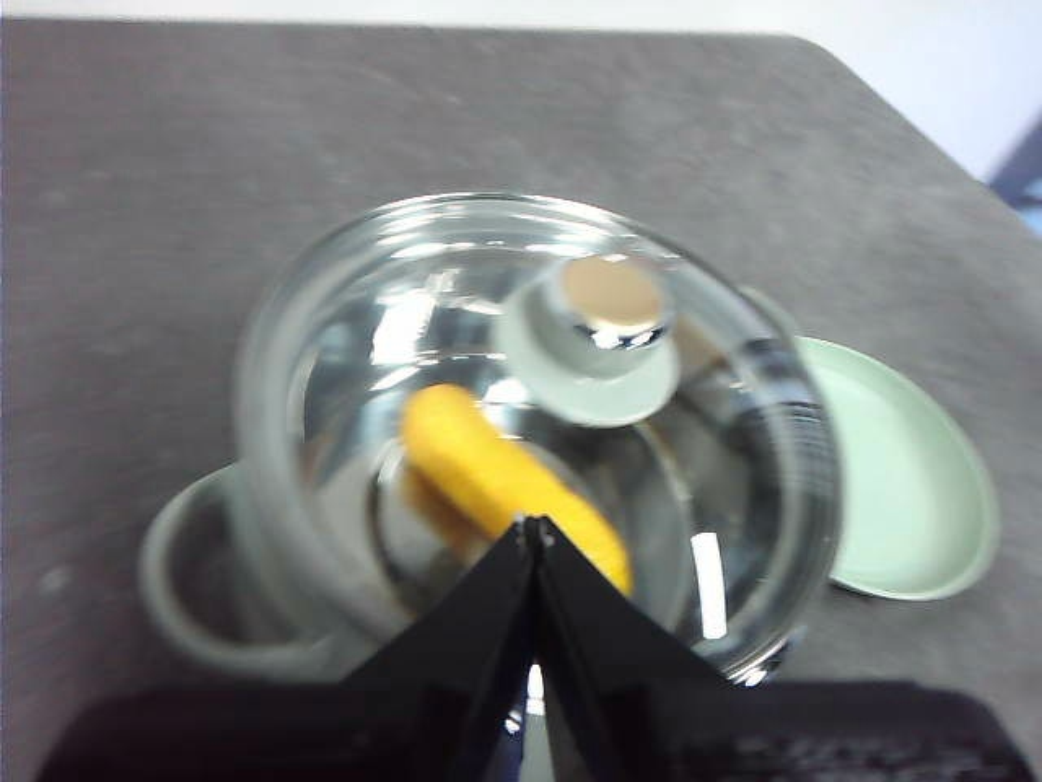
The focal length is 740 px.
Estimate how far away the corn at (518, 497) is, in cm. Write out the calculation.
Physical size ≈ 4.1 cm
Endpoints: (485, 534), (546, 467)
Apparent size = √((546 - 485)² + (534 - 467)²) = 91 px
Depth = focal length · physical size / apparent size = 740 · 4.1 / 91 = 33.3 cm
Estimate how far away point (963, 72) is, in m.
1.128
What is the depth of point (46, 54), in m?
0.570
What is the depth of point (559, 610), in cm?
9.6
